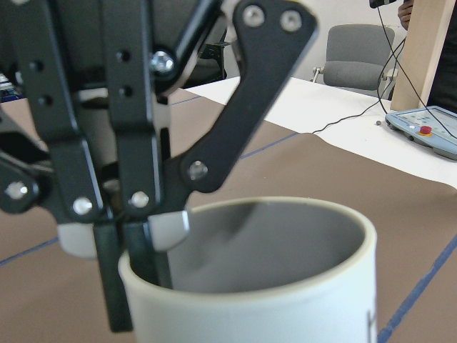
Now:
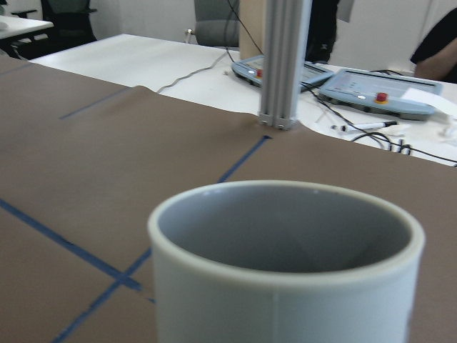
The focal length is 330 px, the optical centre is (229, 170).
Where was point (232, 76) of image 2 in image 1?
[386, 128]
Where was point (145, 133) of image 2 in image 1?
[330, 189]
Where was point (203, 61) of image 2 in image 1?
[350, 107]
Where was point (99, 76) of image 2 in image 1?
hidden
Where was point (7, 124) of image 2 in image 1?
hidden
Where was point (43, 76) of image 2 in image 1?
[213, 110]
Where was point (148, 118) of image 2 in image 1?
[328, 171]
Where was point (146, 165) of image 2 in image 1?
hidden
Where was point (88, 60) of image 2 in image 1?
hidden
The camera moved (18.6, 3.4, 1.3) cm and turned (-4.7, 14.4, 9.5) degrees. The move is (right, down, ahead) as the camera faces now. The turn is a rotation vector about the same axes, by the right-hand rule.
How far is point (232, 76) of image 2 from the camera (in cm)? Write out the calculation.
Match in image 1: (386, 128)
Lens distortion: small
Corrected for the turn = (386, 128) rotated by (4.7, -14.4, -9.5) degrees = (285, 87)
Disparity in x = 285 - 232 = 53 px
Pixels from centre = 285 - 229 = 56 px
Depth = (focal length · move right - pixels from centre · move ahead) / disparity = (330 · 18.6 - 56 · 1.3) / 53 = (6138 - 72.8) / 53 = 6065.2 / 53 = 114.4 cm
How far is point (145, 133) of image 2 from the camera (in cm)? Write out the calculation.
Match in image 1: (330, 189)
Lens distortion: small
Corrected for the turn = (330, 189) rotated by (4.7, -14.4, -9.5) degrees = (244, 152)
Disparity in x = 244 - 145 = 99 px
Pixels from centre = 244 - 229 = 15 px
Depth = (focal length · move right - pixels from centre · move ahead) / disparity = (330 · 18.6 - 15 · 1.3) / 99 = (6138 - 19.5) / 99 = 6118.5 / 99 = 61.8 cm
